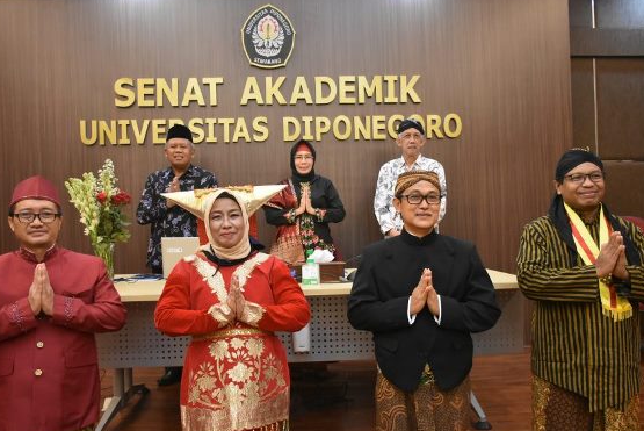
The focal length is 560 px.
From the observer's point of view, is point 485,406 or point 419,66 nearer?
point 485,406

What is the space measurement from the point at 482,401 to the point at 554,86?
306 centimetres

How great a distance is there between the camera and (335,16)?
4.93 metres

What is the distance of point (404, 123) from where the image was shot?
429 cm

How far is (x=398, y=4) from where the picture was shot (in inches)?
196

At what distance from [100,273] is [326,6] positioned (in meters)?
3.61

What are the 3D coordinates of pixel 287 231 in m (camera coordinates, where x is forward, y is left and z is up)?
(3.98, 0.25, -0.12)

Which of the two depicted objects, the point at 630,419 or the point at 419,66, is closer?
the point at 630,419

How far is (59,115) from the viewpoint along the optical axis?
4725 millimetres

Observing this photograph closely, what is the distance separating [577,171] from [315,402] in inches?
79.6

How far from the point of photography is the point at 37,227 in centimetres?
193

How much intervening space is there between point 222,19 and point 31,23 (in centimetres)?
160

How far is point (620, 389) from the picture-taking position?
6.78 feet

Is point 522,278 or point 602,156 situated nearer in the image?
point 522,278

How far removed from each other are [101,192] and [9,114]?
2.30 m

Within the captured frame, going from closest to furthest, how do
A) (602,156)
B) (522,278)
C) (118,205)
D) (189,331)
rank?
(189,331), (522,278), (118,205), (602,156)

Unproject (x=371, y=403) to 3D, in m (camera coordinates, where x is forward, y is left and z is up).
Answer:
(3.34, -0.30, -1.12)

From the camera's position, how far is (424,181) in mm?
2028

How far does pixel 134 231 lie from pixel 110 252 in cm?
182

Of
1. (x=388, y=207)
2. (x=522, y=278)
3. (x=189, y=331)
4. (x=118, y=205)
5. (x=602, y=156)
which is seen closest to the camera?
(x=189, y=331)

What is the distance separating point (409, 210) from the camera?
2.03 meters

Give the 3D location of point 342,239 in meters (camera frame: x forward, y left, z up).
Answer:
(5.00, -0.18, -0.22)

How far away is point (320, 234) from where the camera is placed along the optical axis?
13.6ft
